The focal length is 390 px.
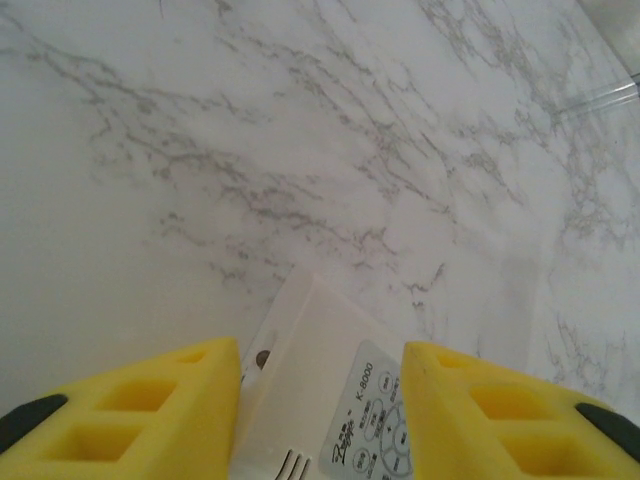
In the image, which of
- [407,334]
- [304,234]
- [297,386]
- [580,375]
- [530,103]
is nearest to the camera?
[297,386]

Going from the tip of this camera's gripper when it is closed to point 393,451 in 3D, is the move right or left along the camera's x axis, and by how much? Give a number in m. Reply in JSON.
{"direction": "right", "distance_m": 0.020}

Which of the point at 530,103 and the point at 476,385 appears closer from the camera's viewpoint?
the point at 476,385

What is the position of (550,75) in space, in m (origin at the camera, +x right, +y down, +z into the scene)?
(0.190, -0.133, 0.318)

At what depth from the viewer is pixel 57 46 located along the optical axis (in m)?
0.089

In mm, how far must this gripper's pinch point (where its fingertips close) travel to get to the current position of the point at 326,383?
9

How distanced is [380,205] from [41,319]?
4.45 inches

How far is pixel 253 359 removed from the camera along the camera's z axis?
101 millimetres

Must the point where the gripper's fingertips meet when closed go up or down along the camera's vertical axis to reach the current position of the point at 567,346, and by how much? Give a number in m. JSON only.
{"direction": "down", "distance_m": 0.040}

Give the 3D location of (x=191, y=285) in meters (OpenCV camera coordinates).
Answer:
(-0.032, 0.012, 0.100)

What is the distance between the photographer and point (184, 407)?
6.2 cm

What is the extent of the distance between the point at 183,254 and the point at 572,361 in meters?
0.261

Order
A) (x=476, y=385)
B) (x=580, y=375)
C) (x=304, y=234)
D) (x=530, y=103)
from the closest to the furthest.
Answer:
(x=476, y=385) → (x=304, y=234) → (x=580, y=375) → (x=530, y=103)

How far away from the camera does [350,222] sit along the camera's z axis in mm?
140

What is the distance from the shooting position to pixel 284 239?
0.121 m

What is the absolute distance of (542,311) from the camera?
0.233 metres

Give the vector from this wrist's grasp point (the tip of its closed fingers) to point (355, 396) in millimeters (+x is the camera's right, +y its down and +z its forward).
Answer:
(9, 13, 9)

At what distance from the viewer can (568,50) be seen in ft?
1.192

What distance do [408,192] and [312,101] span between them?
0.057 meters

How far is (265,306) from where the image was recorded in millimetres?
113

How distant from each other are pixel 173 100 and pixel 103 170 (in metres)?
0.028

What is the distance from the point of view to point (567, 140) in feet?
1.043

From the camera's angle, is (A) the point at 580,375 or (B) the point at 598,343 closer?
(A) the point at 580,375

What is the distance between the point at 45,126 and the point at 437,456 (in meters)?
0.103

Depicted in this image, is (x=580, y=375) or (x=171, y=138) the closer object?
(x=171, y=138)

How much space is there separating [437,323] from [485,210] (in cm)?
7.7

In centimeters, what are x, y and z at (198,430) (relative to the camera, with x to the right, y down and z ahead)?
(-2.0, 3.2, 6.5)
